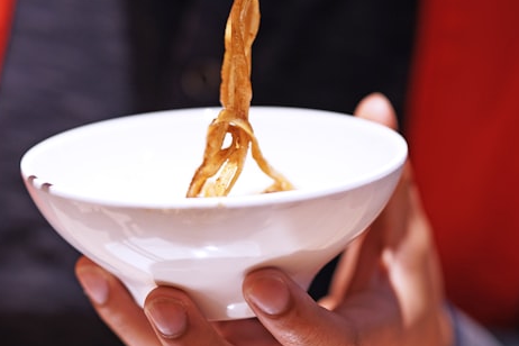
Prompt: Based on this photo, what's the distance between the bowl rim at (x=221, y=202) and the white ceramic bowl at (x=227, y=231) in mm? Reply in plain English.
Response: About 11 mm.

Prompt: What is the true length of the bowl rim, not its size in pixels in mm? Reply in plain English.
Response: About 111 mm.

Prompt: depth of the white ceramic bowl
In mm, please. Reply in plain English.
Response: Estimated at 448 mm.

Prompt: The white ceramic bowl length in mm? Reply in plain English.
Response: around 106 mm

